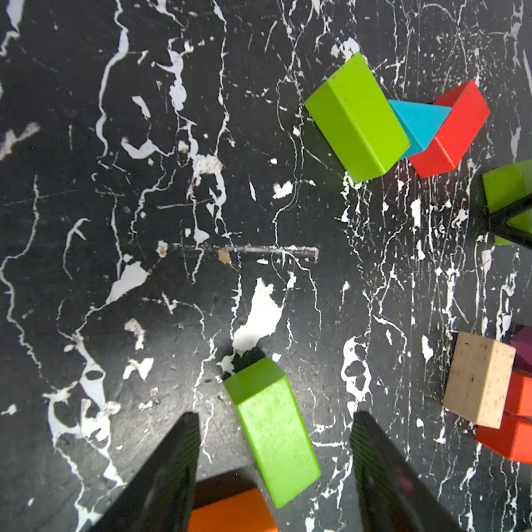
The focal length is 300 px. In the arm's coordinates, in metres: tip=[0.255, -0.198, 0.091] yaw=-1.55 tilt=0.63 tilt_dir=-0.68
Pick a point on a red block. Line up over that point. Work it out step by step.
Red block: pixel (442, 158)
Going straight down, the gripper lands at: (217, 357)
Error right in the image ≈ 0.143 m
Error up in the image ≈ 0.114 m
Image right, in the arm's axes = (cos(yaw), sin(yaw)) = (cos(-1.55), sin(-1.55)) = (0.021, -1.000)
Image up, in the arm's axes = (-sin(yaw), cos(yaw)) = (1.000, 0.021)
Move = error right · image right + error up · image up = 0.143 · (0.021, -1.000) + 0.114 · (1.000, 0.021) = (0.117, -0.141) m
Target = tip + move = (0.255, -0.198) + (0.117, -0.141) = (0.372, -0.339) m
Length of the move = √(0.117² + (-0.141)²) = 0.183 m
Lined up before moving (within 0.02 m)? 0.183 ≥ 0.02, so no
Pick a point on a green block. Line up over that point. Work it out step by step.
Green block: pixel (258, 389)
Going straight down, the gripper lands at: (217, 357)
Error right in the image ≈ 0.014 m
Error up in the image ≈ -0.009 m
Image right, in the arm's axes = (cos(yaw), sin(yaw)) = (cos(-1.55), sin(-1.55)) = (0.021, -1.000)
Image up, in the arm's axes = (-sin(yaw), cos(yaw)) = (1.000, 0.021)
Move = error right · image right + error up · image up = 0.014 · (0.021, -1.000) + (-0.009) · (1.000, 0.021) = (-0.009, -0.014) m
Target = tip + move = (0.255, -0.198) + (-0.009, -0.014) = (0.246, -0.212) m
Length of the move = √((-0.009)² + (-0.014)²) = 0.017 m
Lined up before moving (within 0.02 m)? 0.017 < 0.02, so yes
